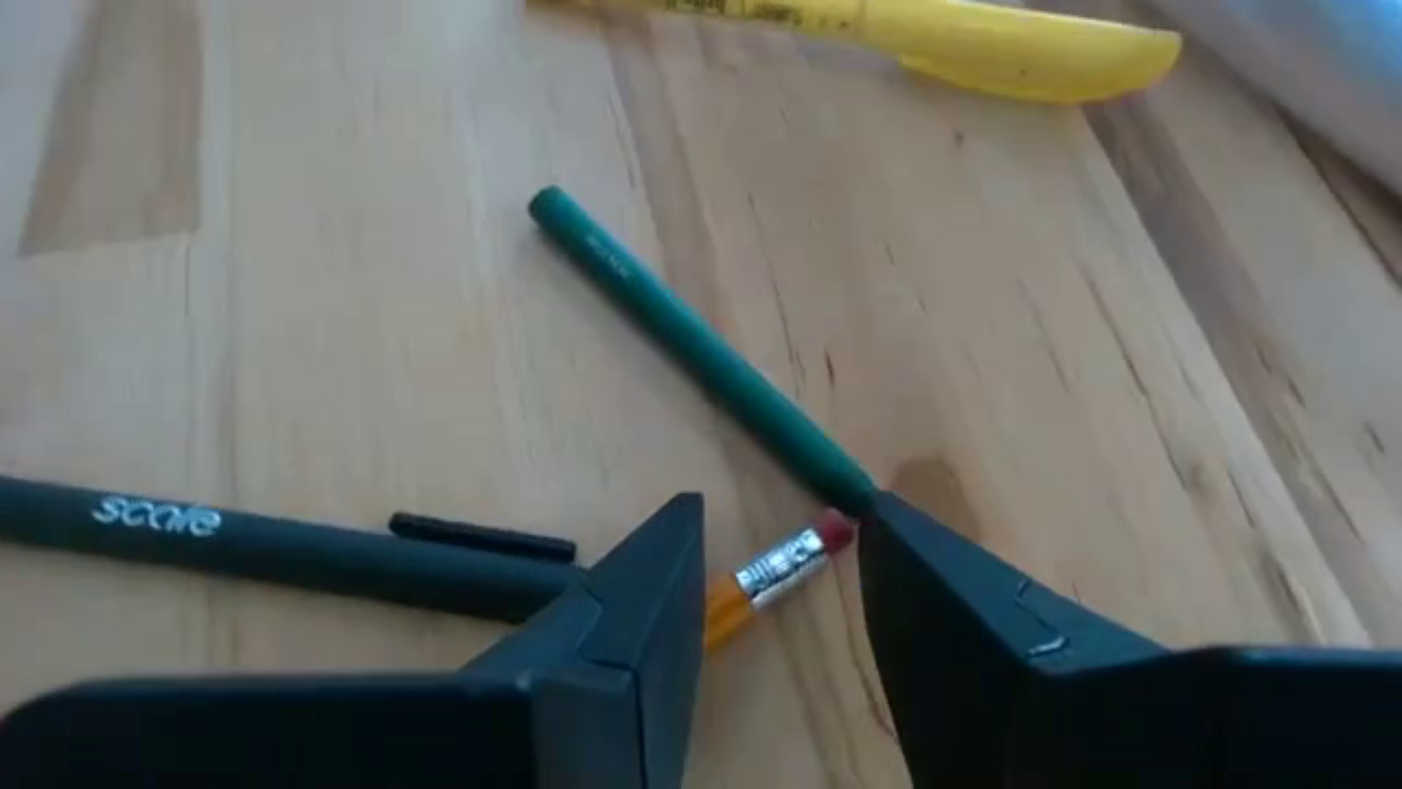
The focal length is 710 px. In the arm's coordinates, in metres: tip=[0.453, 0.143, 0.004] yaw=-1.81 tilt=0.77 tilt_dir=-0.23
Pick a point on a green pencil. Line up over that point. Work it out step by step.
Green pencil: pixel (702, 373)
Spot straight below the gripper: (777, 529)
Offset right in the picture ≈ -0.012 m
Offset up in the picture ≈ 0.026 m
Picture right, in the arm's axes = (cos(yaw), sin(yaw)) = (cos(-1.81), sin(-1.81)) = (-0.237, -0.972)
Picture up, in the arm's axes = (-sin(yaw), cos(yaw)) = (0.972, -0.237)
Move = offset right × picture right + offset up × picture up = -0.012 × (-0.237, -0.972) + 0.026 × (0.972, -0.237) = (0.028, 0.006) m
Target = tip + move = (0.453, 0.143) + (0.028, 0.006) = (0.481, 0.149) m
Length of the move = √(0.028² + 0.006²) = 0.029 m
Lined up to begin with (within 0.02 m)? 0.029 ≥ 0.02, so no
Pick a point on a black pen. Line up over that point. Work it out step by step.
Black pen: pixel (285, 549)
Spot straight below the gripper: (777, 529)
Offset right in the picture ≈ -0.074 m
Offset up in the picture ≈ -0.006 m
Picture right, in the arm's axes = (cos(yaw), sin(yaw)) = (cos(-1.81), sin(-1.81)) = (-0.237, -0.972)
Picture up, in the arm's axes = (-sin(yaw), cos(yaw)) = (0.972, -0.237)
Move = offset right × picture right + offset up × picture up = -0.074 × (-0.237, -0.972) + (-0.006) × (0.972, -0.237) = (0.012, 0.073) m
Target = tip + move = (0.453, 0.143) + (0.012, 0.073) = (0.465, 0.216) m
Length of the move = √(0.012² + 0.073²) = 0.074 m
Lined up to begin with (within 0.02 m)? 0.074 ≥ 0.02, so no
